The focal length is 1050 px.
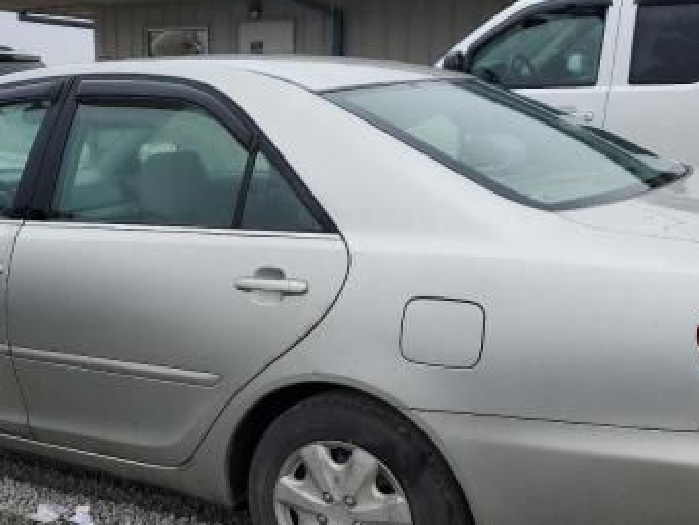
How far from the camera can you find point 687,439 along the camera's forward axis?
2.41 metres

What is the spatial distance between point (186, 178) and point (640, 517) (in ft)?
5.29

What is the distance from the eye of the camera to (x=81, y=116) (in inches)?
135

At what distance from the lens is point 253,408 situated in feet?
9.62

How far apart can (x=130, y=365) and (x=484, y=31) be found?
15.9 feet

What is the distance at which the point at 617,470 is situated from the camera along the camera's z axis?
246cm

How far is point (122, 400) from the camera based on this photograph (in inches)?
125

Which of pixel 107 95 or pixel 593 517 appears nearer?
pixel 593 517

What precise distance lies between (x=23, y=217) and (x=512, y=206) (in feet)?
5.39

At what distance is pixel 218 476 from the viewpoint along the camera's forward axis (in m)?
3.06

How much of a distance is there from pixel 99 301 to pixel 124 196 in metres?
0.35

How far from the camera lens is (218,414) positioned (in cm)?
298

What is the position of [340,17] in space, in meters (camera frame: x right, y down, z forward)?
(-0.14, -3.22, 14.16)

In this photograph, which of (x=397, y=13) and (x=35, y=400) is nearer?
(x=35, y=400)

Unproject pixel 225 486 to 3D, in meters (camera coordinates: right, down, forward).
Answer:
(-0.37, 0.67, 3.07)

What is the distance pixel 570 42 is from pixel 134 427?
4.98 m

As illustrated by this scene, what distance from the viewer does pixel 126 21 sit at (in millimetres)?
15968

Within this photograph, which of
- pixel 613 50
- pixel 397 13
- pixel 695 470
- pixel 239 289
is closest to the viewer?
pixel 695 470

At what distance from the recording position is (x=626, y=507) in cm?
249

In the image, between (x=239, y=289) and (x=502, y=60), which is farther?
(x=502, y=60)

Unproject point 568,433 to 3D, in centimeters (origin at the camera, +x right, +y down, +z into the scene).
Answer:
(51, 40, 250)

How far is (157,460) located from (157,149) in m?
0.97

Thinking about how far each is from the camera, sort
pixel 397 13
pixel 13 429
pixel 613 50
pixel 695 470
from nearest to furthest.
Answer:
pixel 695 470, pixel 13 429, pixel 613 50, pixel 397 13
